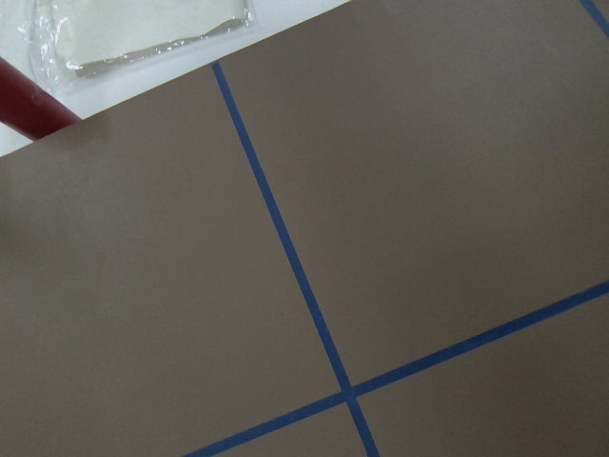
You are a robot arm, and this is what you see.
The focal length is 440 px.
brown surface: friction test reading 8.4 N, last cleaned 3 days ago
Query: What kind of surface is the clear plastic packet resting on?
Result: The clear plastic packet is resting on a white surface.
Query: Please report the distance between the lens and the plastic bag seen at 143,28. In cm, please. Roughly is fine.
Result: 66 cm.
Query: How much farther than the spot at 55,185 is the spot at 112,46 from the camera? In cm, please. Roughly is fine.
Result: 15 cm.
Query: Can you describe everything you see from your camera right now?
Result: I see a flat brown surface divided by straight blue lines, two of which cross near the bottom. Along the upper left there is a white area with a clear plastic packet holding something pale, and a dark red object pokes in from the left edge.
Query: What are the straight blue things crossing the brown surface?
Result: Blue lines, possibly tape
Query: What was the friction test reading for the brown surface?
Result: The friction test reading for the brown surface was 8.4 N.
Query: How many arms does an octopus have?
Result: Eight
